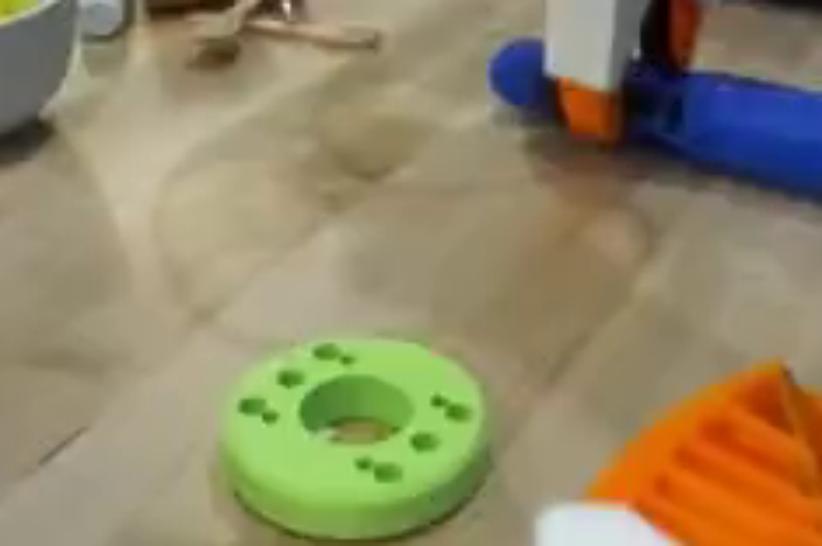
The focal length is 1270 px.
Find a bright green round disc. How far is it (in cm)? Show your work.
Position in the image: (358, 411)
Endpoints: (225, 441), (487, 441)
Size in the image = 487 − 225 = 262 px
True size ≈ 8.5 cm
Depth = focal length × true size ÷ size in the image = 1270 × 8.5 ÷ 262 = 41.2 cm
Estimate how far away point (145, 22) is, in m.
0.750
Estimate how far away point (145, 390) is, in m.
0.463
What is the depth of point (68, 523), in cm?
40.7
